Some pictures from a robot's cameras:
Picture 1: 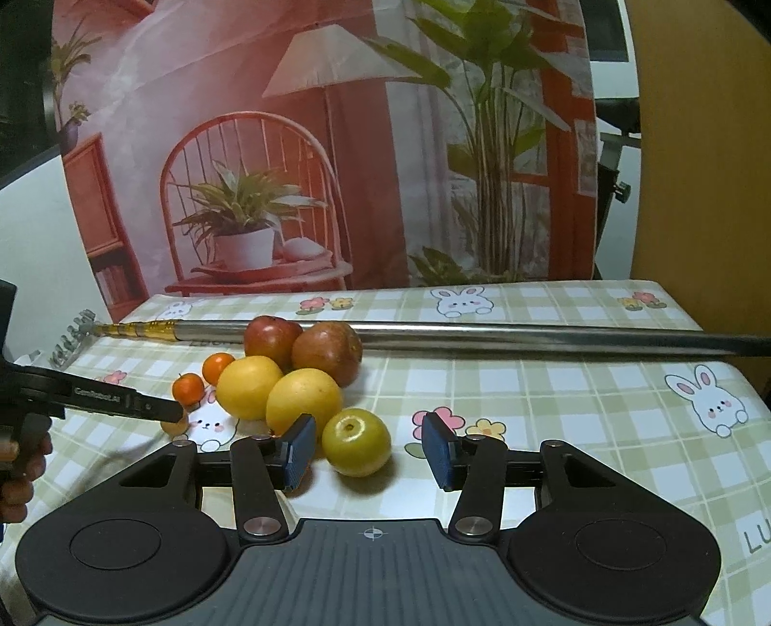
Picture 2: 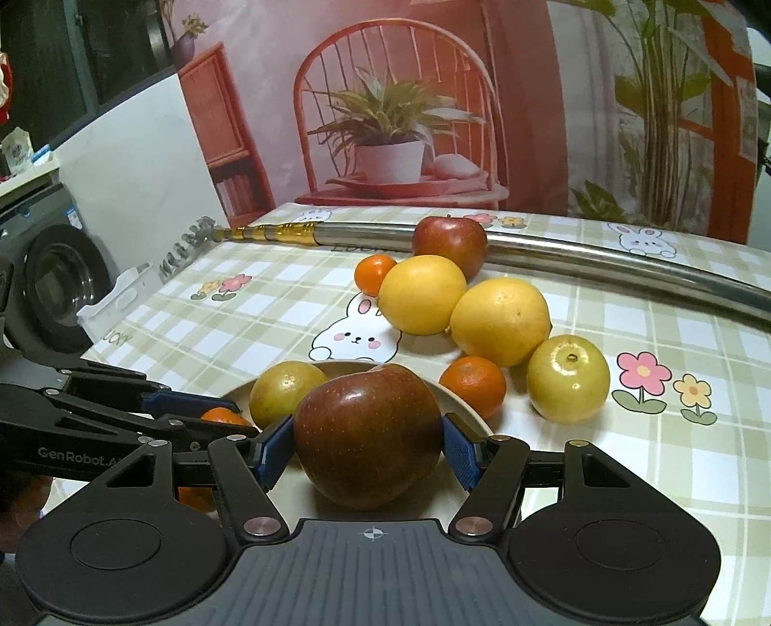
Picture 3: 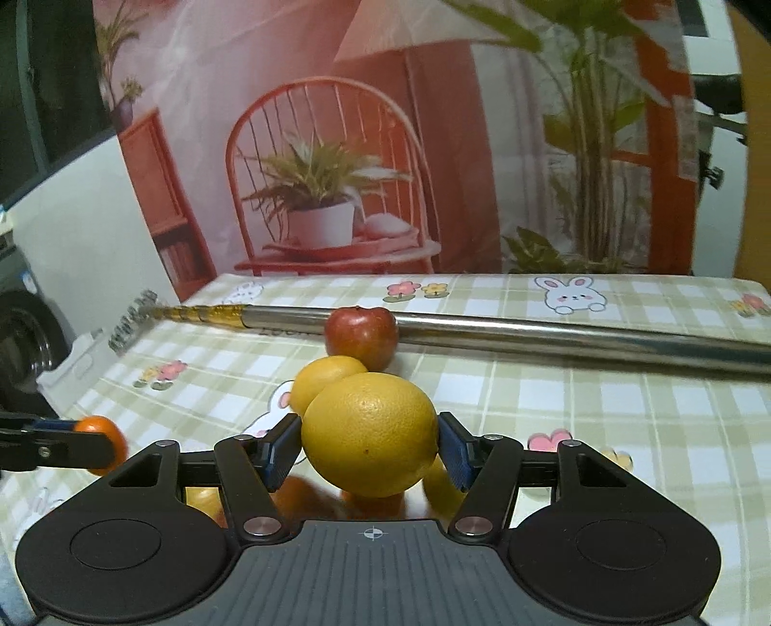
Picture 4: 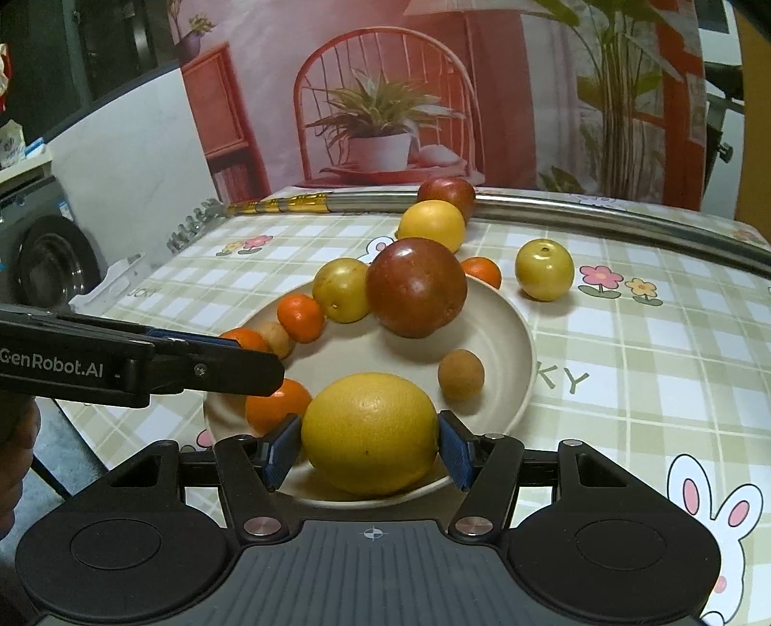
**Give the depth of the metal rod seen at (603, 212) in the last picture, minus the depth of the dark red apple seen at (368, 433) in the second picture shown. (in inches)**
7.6 in

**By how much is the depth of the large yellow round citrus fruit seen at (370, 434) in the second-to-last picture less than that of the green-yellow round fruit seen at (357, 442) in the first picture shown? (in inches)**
4.2 in

